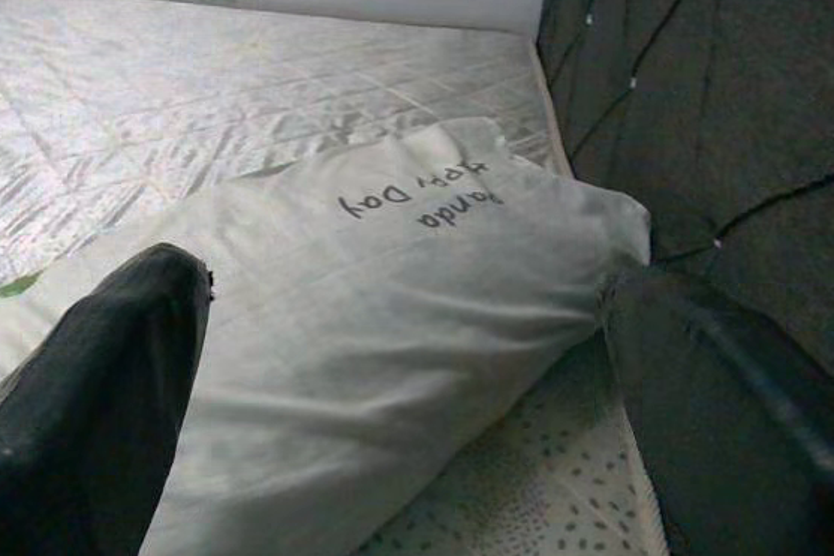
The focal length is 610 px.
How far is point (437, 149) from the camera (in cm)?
58.3
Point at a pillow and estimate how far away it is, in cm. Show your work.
Position in the image: (403, 282)
Endpoints: (169, 211), (413, 495)
Size in pixels = sqrt((413 - 169)**2 + (495 - 211)**2) = 374 px
True size ~ 29.3 cm
Depth = focal length * true size / size in pixels = 610 * 29.3 / 374 = 47.8 cm
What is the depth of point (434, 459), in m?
0.426
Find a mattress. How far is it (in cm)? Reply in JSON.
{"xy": [47, 117], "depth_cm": 95.4}
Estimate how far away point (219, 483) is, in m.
0.330
